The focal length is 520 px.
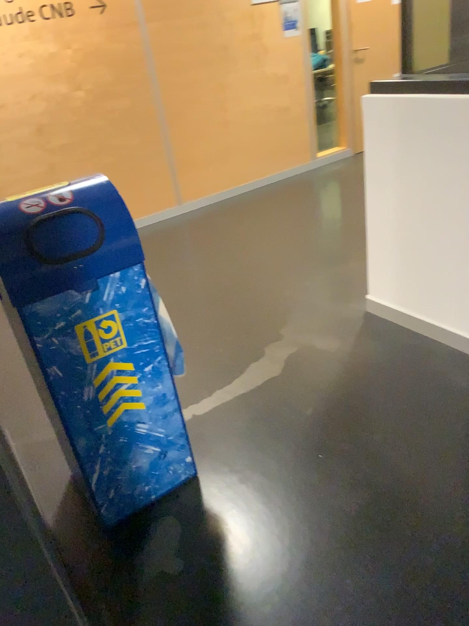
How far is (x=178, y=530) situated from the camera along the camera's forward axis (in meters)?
1.68

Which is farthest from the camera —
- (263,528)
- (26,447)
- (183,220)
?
(183,220)

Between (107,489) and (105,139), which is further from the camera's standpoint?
(105,139)

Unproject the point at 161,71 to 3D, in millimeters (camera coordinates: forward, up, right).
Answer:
(4352, 1968, -604)

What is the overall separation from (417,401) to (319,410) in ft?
1.26

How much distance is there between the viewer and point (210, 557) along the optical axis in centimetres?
158

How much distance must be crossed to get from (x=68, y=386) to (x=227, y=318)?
4.79ft

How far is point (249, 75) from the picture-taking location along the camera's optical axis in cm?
494

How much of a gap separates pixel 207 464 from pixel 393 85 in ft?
5.48

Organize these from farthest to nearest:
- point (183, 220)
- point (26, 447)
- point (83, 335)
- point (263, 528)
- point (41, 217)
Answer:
1. point (183, 220)
2. point (26, 447)
3. point (263, 528)
4. point (83, 335)
5. point (41, 217)

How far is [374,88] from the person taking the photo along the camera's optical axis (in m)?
2.18

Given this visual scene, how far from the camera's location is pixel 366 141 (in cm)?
230

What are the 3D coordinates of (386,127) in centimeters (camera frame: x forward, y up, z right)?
(218, 75, 64)

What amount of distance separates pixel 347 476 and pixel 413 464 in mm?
229

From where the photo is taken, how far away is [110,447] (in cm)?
167

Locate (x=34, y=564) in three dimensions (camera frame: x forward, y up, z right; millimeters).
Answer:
(993, -494, -381)

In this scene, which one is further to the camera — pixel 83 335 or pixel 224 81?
pixel 224 81

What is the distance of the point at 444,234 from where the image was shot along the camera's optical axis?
2.14 meters

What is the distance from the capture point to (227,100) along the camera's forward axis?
4.84 meters

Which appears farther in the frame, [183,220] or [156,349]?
[183,220]

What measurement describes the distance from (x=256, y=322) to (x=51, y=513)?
139 cm

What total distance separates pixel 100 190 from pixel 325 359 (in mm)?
1363

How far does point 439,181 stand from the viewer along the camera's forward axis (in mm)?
2064
